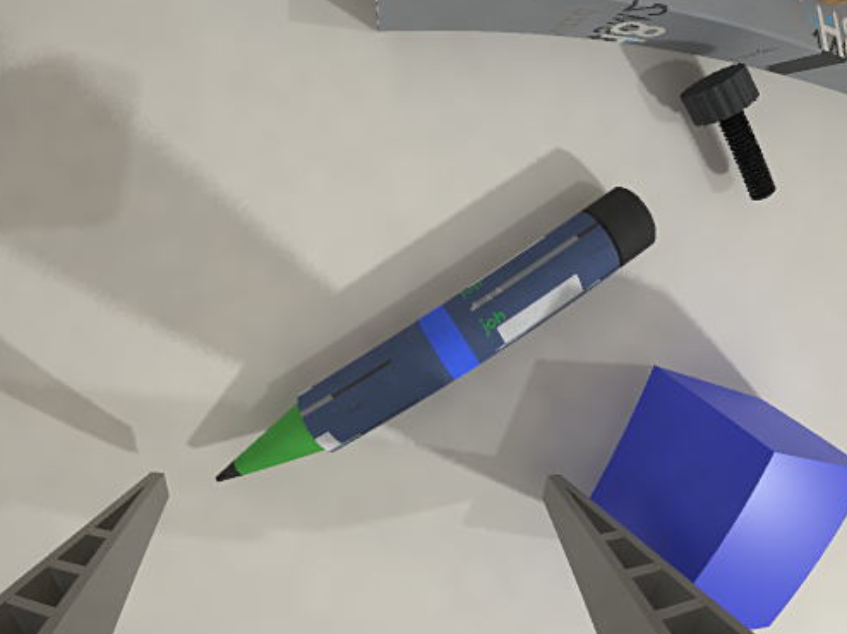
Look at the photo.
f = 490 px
Prompt: How do I get my jaws over to the marker located at (458, 333)? Need all three directions. I need it in cm. Format: JSON Positive means right and up and forward.
Response: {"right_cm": 2.0, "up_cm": 4.3, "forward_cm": -0.5}

Prompt: How do I get my jaws over to the bolt located at (736, 129)? Need all three directions. I need it in cm. Format: JSON Count right and up and forward as positive.
Response: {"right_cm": 8.8, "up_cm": 9.0, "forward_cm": -0.2}

Prompt: How do I get my jaws over to the spot at pixel (247, 293)? Need all three directions. I need it in cm. Format: JSON Use signs: + is right and up and forward.
Response: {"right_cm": -2.4, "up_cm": 4.7, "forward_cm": 1.2}

Prompt: How do I get my jaws over to the spot at pixel (820, 149)? Need all three directions. I need it in cm. Format: JSON Count right and up and forward as positive.
Response: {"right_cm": 13.9, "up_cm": 9.1, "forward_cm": 0.9}

Prompt: How do I get my jaws over to the spot at pixel (753, 230)? Need all three directions. I need it in cm. Format: JSON Use signs: + is right and up and forward.
Response: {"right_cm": 10.7, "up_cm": 6.5, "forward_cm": 0.8}

